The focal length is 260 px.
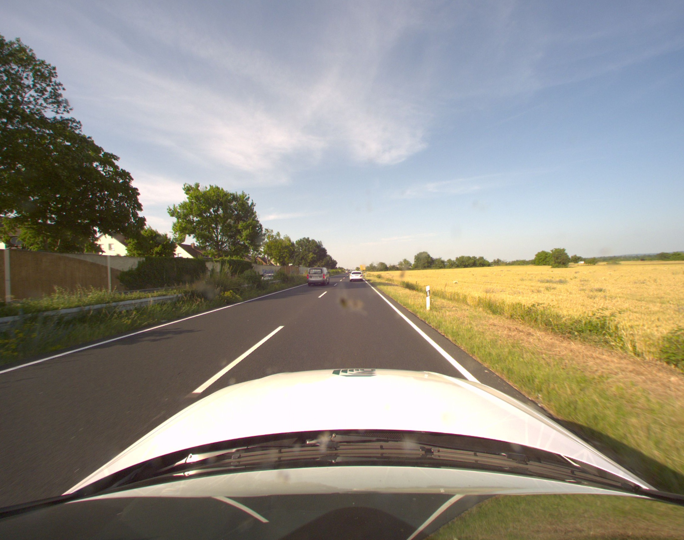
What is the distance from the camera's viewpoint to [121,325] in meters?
7.38

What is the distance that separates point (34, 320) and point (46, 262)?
55.0 ft

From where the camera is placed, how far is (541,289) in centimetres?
1768

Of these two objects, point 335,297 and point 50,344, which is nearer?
point 50,344

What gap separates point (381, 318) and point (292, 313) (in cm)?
330

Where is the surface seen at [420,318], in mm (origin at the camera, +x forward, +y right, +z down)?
(8090, 2422, 1481)

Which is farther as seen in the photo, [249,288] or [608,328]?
[249,288]

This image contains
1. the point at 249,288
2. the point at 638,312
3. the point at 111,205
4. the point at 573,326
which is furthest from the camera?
the point at 111,205

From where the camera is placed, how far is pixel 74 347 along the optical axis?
565 centimetres

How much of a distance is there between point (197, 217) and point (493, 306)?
5505 cm

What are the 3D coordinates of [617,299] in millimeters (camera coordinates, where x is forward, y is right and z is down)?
(11888, 12855, 1375)

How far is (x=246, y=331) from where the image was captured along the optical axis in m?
6.78

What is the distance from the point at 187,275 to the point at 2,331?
28.0m

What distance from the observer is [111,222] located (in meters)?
24.9

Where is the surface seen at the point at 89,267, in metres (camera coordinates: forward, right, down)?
(20.06, -18.60, -0.17)

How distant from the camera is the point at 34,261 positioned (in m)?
16.6

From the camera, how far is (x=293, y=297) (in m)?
15.3

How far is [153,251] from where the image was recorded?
30517 millimetres

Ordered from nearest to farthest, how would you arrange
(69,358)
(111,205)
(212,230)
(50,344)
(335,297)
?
(69,358), (50,344), (335,297), (111,205), (212,230)

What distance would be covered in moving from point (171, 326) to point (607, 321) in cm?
1241

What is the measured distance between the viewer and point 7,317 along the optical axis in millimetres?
5648

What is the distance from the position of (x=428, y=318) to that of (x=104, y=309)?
9.25 meters

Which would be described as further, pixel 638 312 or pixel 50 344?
pixel 638 312
